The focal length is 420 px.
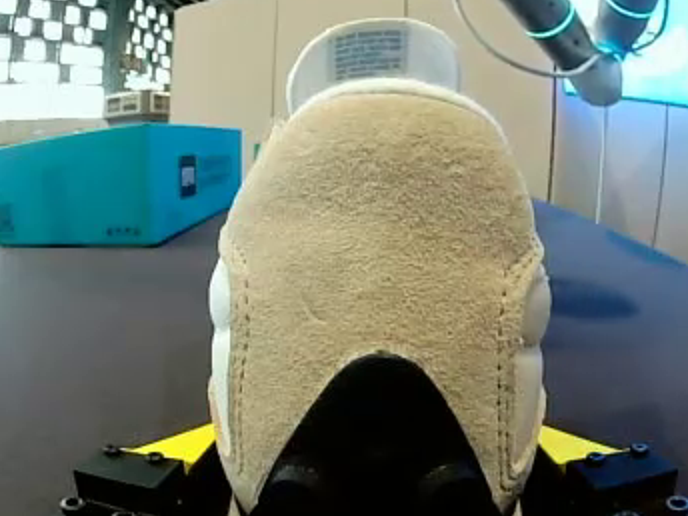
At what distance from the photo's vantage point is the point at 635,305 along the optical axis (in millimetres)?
281

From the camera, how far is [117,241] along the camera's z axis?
0.452 metres

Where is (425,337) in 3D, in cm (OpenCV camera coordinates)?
(1.4, 1.4, 7.3)

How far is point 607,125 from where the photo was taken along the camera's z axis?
1967 millimetres

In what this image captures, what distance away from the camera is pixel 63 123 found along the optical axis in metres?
4.226

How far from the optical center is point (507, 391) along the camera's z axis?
74 mm

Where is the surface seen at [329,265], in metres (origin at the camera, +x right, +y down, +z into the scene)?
(-0.003, 0.001, 0.075)

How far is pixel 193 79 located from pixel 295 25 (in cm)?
77.5

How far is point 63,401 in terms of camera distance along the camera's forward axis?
16.7 centimetres

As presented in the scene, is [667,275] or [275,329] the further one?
[667,275]

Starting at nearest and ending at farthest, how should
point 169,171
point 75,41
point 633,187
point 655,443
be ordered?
point 655,443 < point 169,171 < point 633,187 < point 75,41

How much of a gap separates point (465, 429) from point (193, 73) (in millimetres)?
2896

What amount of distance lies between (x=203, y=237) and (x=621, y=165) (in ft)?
7.972

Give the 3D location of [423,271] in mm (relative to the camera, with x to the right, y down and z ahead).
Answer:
(14, 2, 74)

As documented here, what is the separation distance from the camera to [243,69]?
237.7 cm

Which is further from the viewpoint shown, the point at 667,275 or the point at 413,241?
the point at 667,275

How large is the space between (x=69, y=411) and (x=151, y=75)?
6.875 m

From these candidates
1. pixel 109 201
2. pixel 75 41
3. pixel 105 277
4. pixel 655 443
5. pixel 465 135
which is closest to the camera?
pixel 465 135

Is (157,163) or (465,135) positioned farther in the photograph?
(157,163)

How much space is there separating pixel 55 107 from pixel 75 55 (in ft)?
2.819

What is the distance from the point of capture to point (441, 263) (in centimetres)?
7.4

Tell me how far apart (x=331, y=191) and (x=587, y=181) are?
239.4 centimetres

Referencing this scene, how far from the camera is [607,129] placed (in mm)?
1987
